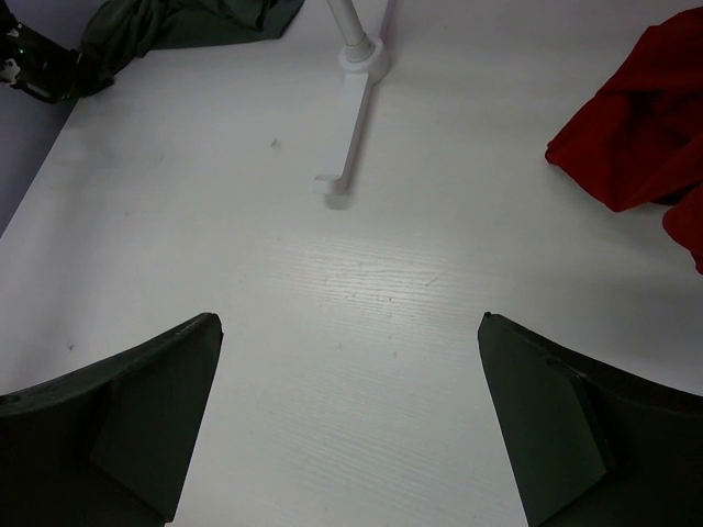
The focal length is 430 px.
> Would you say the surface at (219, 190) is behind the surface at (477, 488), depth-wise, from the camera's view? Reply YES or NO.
YES
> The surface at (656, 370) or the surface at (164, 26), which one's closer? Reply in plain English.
The surface at (656, 370) sits closer.
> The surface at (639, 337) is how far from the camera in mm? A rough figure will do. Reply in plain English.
It's 311 mm away.
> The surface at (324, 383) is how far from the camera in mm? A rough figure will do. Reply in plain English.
389 mm, roughly.
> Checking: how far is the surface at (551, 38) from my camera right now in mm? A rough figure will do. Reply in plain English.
Its depth is about 441 mm.
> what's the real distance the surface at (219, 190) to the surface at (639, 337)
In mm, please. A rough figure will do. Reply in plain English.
~462 mm
